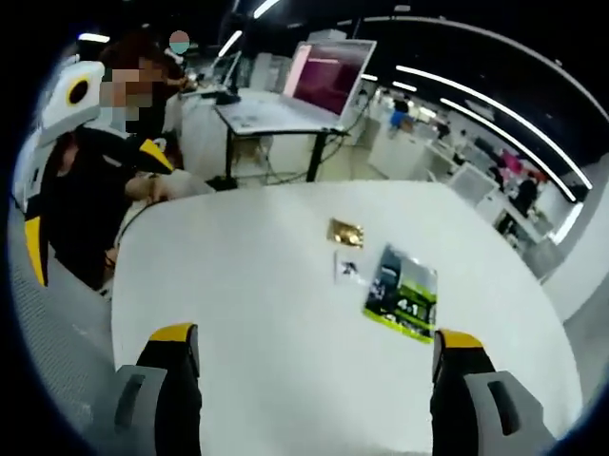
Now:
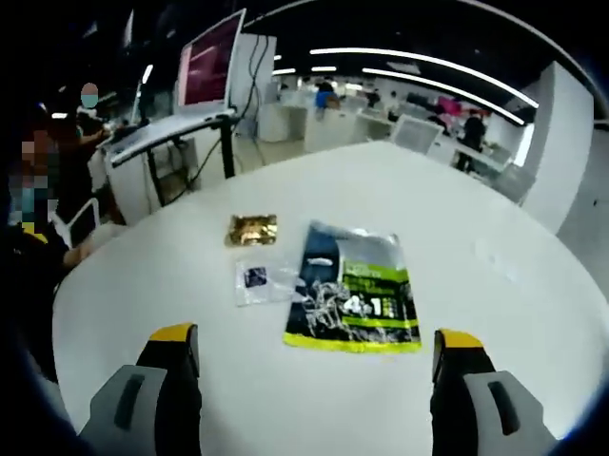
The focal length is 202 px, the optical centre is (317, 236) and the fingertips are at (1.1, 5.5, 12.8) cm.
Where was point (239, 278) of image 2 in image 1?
[335, 265]
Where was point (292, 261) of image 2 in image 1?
[372, 265]
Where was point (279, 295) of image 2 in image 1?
[362, 285]
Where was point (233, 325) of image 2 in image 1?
[329, 295]
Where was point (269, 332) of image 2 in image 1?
[354, 307]
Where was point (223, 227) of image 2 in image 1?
[324, 223]
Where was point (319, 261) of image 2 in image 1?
[388, 271]
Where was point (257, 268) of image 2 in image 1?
[349, 262]
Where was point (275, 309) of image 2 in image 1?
[359, 292]
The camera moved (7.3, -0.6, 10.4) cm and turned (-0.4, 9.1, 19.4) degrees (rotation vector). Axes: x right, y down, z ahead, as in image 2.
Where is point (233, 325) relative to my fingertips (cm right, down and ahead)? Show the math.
Match in image 1: (329, 295)
Lens distortion: too large to triangulate
Depth ≈ 14.8 cm
Right of the camera ≈ -7.1 cm
Down from the camera ≈ 7.5 cm
From the fingertips = (right, down, depth) - fingertips = (-7.1, 7.5, 14.8) - (1.1, 5.5, 12.8) = (-8.2, 2.0, 2.0) cm
Between the fingers? no
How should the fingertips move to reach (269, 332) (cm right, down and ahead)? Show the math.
Match in image 1: (354, 307)
Lens distortion: too large to triangulate
Depth ≈ 14.8 cm
Right of the camera ≈ -3.9 cm
Down from the camera ≈ 7.8 cm
From the fingertips = (right, down, depth) - fingertips = (-3.9, 7.8, 14.8) - (1.1, 5.5, 12.8) = (-5.0, 2.3, 2.0) cm
Between the fingers? no
